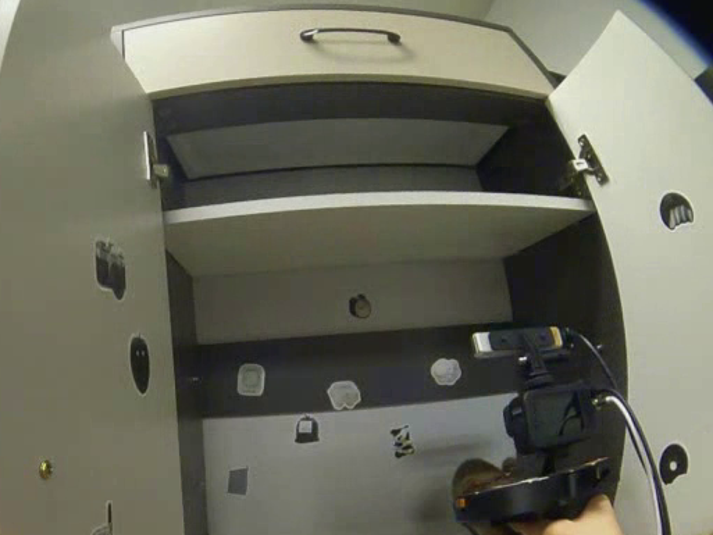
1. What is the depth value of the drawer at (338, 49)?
0.436 m
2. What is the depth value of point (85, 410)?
0.150 m
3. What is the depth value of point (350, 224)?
0.448 m
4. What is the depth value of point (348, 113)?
0.508 m
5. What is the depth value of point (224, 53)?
0.414 m
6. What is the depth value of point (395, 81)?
0.446 m
